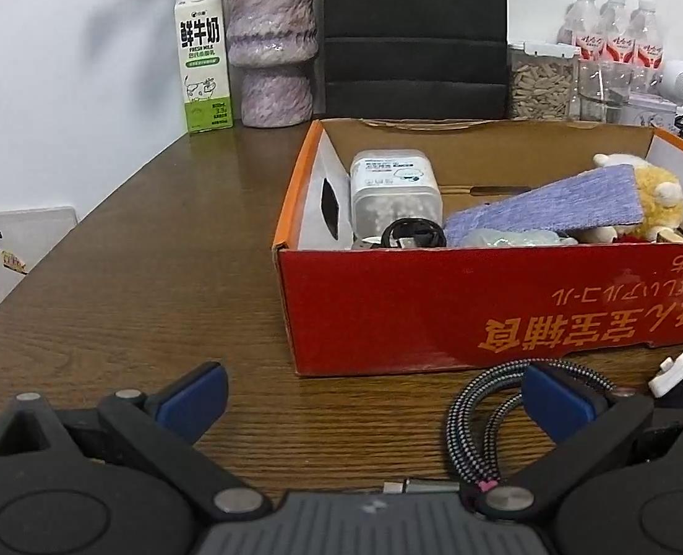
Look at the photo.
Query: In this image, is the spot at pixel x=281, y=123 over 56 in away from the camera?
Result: nope
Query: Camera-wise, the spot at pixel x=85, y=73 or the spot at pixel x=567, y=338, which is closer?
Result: the spot at pixel x=567, y=338
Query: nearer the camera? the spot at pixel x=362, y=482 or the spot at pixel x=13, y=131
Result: the spot at pixel x=362, y=482
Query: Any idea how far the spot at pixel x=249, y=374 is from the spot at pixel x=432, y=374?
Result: 3.6 in
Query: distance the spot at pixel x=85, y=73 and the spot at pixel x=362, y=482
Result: 34.3 in
